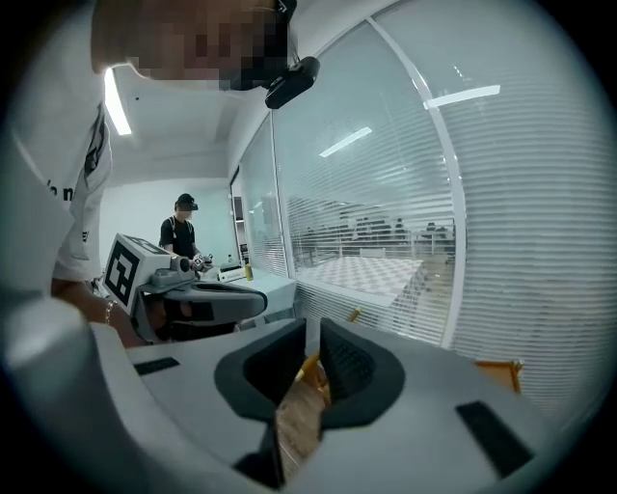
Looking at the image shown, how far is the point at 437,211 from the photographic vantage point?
391 mm

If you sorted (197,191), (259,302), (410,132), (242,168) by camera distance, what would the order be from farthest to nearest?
(197,191) > (242,168) > (410,132) > (259,302)

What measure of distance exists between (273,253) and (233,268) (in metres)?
0.416

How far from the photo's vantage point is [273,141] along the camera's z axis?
104.5cm

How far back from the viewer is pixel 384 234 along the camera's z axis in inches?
22.13

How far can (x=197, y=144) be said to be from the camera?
2.003 m

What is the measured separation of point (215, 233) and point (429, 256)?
293.2 cm

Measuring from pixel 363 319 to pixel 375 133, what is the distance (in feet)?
2.928

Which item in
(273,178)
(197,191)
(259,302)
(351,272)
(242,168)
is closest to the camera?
(259,302)

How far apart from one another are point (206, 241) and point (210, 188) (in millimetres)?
993

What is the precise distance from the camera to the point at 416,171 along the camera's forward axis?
411mm

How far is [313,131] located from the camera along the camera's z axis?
2.359 ft

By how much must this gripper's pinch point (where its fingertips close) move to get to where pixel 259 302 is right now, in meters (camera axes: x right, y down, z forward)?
(-0.048, 0.004, 0.038)

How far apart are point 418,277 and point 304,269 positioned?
2.377 ft

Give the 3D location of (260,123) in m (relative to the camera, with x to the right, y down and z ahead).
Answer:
(-0.516, -1.276, 1.152)

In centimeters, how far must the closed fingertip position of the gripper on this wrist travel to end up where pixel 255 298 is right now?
6.3

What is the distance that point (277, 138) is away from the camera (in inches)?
39.46

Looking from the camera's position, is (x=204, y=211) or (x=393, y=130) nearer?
(x=393, y=130)

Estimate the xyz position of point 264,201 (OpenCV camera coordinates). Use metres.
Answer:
(-0.451, -0.457, 1.314)

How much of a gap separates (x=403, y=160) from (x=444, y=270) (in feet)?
1.387

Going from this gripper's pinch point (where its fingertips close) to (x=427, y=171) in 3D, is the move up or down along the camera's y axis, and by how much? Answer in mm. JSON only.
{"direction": "up", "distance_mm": 319}

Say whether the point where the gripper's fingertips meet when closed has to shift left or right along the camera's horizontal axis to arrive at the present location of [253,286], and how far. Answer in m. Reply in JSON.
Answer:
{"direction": "left", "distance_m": 0.428}

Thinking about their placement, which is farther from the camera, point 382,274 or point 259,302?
point 382,274

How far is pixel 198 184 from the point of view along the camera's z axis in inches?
83.66

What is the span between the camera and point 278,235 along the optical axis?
1220 mm

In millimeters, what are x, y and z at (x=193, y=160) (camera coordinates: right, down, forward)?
(-2217, -1653, 2015)

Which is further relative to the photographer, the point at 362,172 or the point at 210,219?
the point at 210,219
